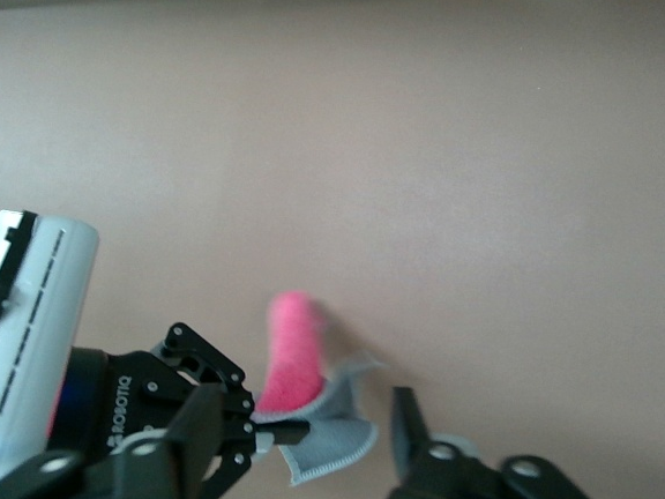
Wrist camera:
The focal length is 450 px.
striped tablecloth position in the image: Not visible.
sensor-to-spot at (128, 467) distance: 0.108 m.
the spot at (449, 31) depth (from camera): 0.520 m.
towel position in the image: (333, 439)
